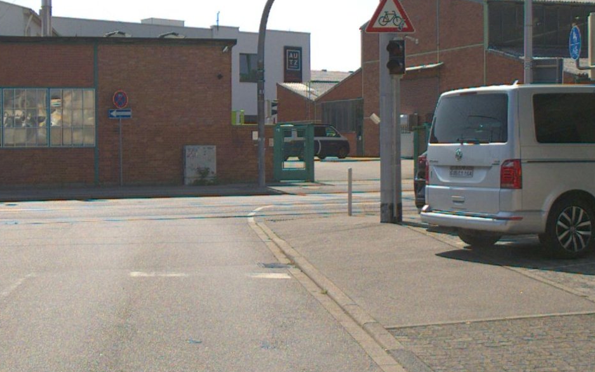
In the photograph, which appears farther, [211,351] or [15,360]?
[211,351]

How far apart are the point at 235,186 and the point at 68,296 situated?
26.2 meters

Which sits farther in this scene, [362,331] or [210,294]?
[210,294]

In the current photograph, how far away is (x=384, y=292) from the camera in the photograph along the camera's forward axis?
1029 centimetres

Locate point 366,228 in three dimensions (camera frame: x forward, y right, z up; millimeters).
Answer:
(16698, 1098, -638)

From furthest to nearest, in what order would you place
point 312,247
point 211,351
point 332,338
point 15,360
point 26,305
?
point 312,247 → point 26,305 → point 332,338 → point 211,351 → point 15,360

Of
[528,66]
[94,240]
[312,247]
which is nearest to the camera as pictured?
[312,247]

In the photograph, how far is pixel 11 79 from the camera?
34.9 meters

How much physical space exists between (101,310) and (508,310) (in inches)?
139

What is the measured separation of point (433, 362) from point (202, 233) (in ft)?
34.1

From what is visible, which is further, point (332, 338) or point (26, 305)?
point (26, 305)

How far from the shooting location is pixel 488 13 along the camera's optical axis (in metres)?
49.3

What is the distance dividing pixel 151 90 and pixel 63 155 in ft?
12.7

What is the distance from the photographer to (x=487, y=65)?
49.4 metres

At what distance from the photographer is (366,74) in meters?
60.2

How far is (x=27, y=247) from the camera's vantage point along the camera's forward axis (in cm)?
1487

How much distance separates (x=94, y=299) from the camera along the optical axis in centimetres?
990

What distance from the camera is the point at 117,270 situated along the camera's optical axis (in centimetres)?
1222

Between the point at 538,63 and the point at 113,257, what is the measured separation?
31.6 m

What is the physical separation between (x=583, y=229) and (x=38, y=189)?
25.5 meters

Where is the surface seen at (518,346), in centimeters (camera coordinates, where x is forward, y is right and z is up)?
(766, 158, -110)

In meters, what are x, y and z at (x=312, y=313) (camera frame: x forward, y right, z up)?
(9.28, 0.13, -1.09)

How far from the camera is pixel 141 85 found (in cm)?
3641
